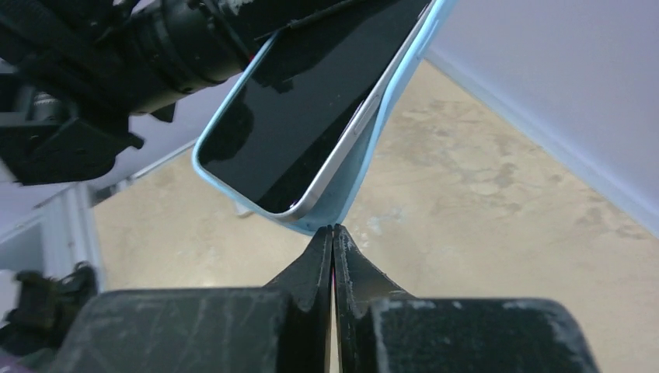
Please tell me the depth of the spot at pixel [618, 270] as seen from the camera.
0.423 meters

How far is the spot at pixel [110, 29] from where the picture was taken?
0.186 meters

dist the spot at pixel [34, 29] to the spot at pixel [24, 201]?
0.657 meters

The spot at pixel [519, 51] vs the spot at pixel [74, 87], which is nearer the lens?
The spot at pixel [74, 87]

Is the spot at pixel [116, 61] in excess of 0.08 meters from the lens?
Yes

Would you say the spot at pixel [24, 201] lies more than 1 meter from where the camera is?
No

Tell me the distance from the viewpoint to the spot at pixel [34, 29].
0.166 meters

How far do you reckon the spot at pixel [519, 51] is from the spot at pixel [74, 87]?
0.551 meters

